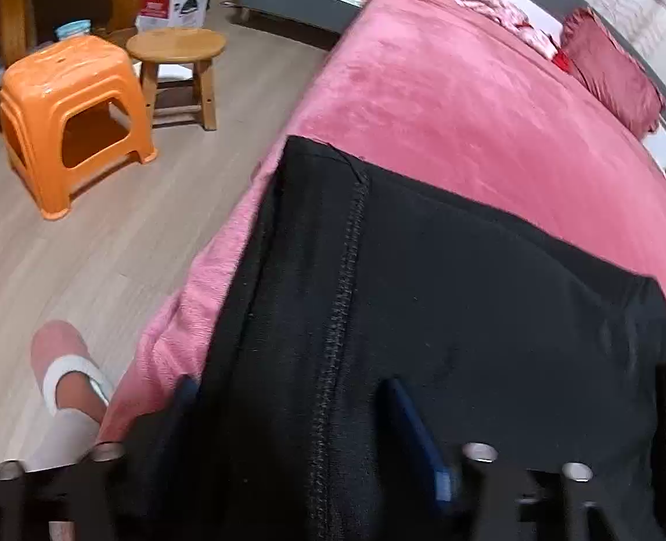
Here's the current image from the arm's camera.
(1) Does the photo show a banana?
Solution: no
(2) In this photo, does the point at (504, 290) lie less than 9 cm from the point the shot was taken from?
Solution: no
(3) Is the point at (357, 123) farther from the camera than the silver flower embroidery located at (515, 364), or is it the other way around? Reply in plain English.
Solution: This image doesn't seem to have a silver flower embroidery in it.
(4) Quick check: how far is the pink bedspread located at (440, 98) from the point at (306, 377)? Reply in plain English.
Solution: The direct distance between the pink bedspread located at (440, 98) and the point at (306, 377) works out to 30.1 cm.
